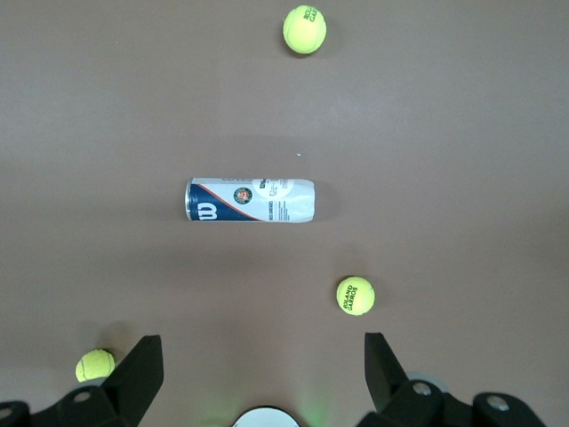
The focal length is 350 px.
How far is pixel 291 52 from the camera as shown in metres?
0.585

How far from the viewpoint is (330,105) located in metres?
0.600

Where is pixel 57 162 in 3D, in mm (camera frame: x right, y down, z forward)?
(-420, -96, 625)

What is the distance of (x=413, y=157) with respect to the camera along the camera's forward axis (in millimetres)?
614

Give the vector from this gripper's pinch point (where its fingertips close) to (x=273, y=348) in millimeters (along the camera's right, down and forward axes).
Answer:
(-16, 207, 523)

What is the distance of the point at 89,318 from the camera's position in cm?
68.0

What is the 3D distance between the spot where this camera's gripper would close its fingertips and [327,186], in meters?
0.484

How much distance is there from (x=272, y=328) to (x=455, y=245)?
15.18 inches

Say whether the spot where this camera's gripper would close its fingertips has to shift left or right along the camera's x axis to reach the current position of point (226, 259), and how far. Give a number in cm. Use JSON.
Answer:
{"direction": "left", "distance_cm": 10.4}

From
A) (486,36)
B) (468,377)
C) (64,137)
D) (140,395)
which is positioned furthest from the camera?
(468,377)

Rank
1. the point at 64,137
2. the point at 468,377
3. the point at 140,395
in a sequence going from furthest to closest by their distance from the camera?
the point at 468,377, the point at 64,137, the point at 140,395

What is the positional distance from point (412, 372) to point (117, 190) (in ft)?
2.221

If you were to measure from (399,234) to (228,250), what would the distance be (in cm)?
32.3

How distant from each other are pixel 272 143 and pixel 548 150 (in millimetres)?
494

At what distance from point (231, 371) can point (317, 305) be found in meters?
0.226

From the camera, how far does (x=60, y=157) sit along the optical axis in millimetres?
623

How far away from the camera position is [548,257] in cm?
64.4

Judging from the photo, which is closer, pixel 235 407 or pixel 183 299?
pixel 183 299

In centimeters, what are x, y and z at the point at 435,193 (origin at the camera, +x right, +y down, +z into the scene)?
(27.1, -3.9, 62.5)

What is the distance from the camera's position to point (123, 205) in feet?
2.093

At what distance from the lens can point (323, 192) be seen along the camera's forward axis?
629mm

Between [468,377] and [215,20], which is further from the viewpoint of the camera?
[468,377]

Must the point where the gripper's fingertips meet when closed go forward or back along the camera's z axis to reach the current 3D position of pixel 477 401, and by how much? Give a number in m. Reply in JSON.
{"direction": "back", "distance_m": 0.065}

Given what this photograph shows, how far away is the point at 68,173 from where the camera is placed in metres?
0.628

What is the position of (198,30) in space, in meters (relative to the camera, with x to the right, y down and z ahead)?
(-0.149, -0.313, 0.581)

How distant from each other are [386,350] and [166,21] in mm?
635

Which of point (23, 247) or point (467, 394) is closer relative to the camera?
point (23, 247)
